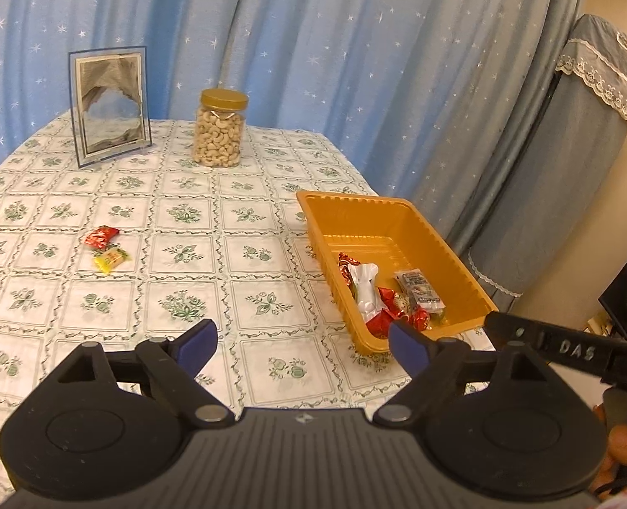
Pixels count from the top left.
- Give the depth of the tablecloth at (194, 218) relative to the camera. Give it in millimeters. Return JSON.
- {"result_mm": 442}
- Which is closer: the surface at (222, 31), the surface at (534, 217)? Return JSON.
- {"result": "surface at (222, 31)"}
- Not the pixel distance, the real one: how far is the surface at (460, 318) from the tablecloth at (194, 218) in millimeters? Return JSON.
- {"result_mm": 411}
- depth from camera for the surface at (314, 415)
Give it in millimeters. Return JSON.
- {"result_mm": 61}
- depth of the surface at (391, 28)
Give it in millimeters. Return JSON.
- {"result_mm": 782}
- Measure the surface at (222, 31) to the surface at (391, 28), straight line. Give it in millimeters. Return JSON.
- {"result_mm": 529}
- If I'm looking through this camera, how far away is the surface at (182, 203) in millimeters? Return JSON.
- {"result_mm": 458}
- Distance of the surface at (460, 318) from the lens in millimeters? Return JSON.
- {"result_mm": 398}
